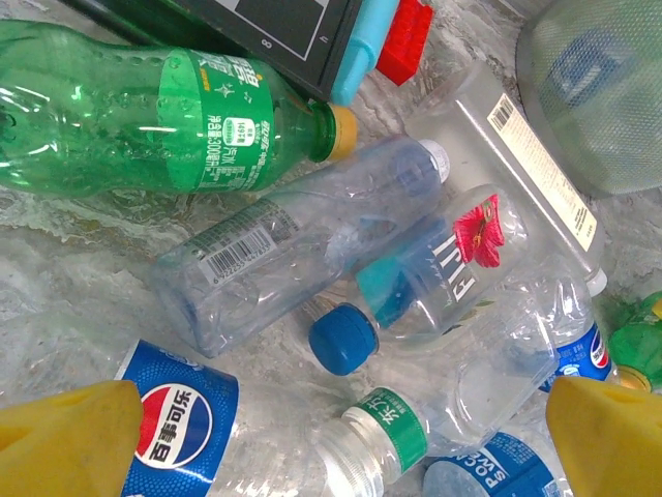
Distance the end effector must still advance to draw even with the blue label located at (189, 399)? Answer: 1.4in.
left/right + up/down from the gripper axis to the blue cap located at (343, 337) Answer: 0.1in to the right / 1.9in down.
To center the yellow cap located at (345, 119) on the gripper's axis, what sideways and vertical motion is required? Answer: 0.1in to the right / 1.6in up.
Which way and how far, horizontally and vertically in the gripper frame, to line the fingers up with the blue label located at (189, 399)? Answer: 2.1in to the left / 1.4in down.
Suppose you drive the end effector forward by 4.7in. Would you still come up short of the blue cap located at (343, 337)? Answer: No.
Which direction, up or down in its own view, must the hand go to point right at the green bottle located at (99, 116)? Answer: Up.
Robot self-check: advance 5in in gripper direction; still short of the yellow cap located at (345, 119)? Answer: Yes.
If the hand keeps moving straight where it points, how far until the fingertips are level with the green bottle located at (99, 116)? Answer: 2.9in.
